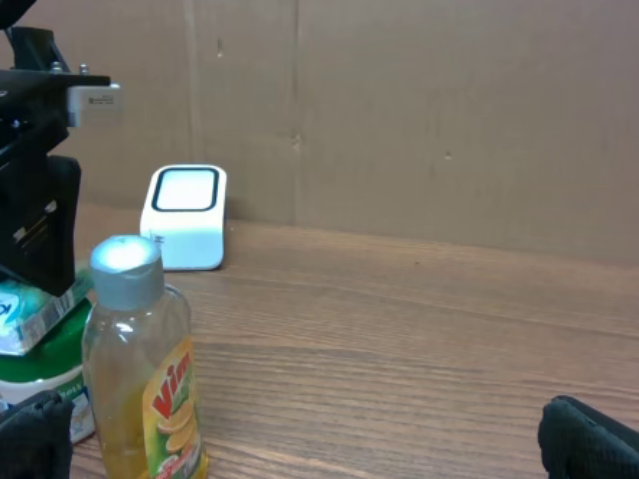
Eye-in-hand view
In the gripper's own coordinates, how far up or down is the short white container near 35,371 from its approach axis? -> Down by 10.7 cm.
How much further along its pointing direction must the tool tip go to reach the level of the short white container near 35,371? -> 14.2 cm.
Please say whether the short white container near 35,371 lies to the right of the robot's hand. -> No.
